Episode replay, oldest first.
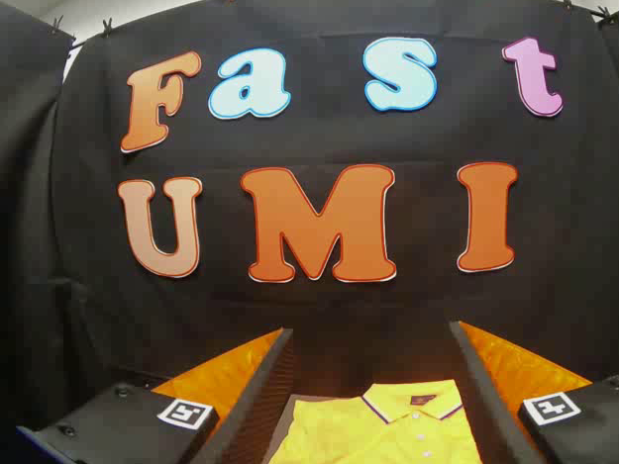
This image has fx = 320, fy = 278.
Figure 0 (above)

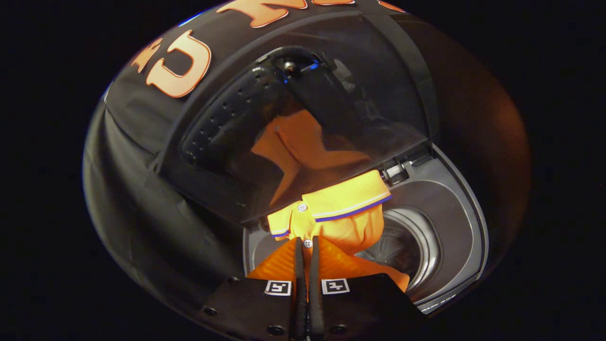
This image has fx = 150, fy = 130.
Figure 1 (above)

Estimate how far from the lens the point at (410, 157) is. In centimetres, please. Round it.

Approx. 18cm.

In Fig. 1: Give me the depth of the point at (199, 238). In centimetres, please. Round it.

Approx. 53cm.

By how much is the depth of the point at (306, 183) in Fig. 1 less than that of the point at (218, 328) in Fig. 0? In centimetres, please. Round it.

68cm.

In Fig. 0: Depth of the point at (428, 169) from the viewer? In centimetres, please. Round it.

Approx. 71cm.

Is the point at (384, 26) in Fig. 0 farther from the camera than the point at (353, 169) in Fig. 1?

Yes.

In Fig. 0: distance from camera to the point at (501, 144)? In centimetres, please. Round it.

Approx. 67cm.

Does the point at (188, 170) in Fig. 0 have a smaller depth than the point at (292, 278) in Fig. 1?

No.

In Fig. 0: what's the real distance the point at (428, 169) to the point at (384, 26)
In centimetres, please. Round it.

Approx. 48cm.

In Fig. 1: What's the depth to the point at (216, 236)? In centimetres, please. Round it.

Approx. 62cm.

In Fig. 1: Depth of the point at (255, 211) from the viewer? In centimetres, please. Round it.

Approx. 26cm.

